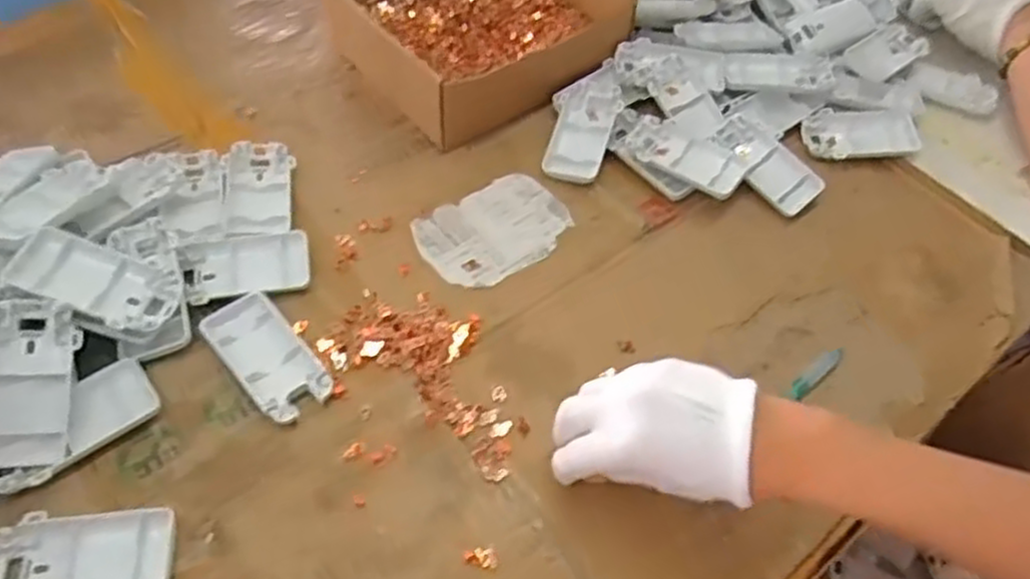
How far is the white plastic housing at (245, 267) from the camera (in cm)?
54.2
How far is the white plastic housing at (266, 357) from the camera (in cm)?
50.1
